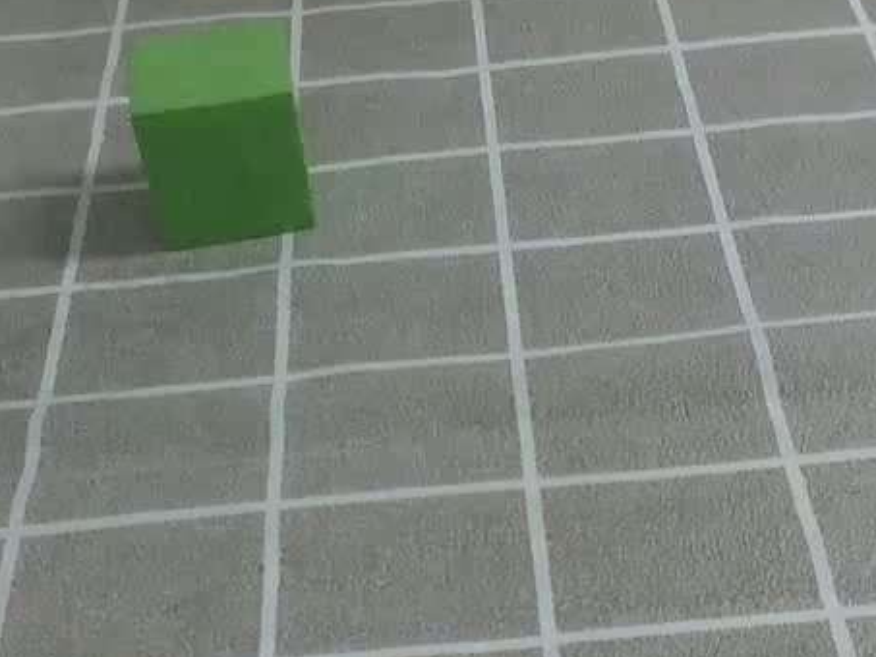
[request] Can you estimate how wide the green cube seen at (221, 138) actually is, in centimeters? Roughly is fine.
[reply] ~4 centimeters
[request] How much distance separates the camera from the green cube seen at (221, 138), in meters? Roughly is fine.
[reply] ~0.39 meters
